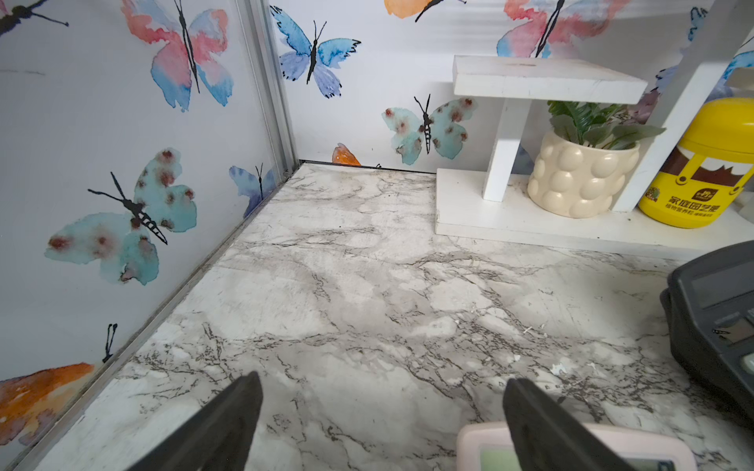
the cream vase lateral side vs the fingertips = right
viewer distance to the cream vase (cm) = 29.8
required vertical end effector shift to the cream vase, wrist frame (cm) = 1.3 up
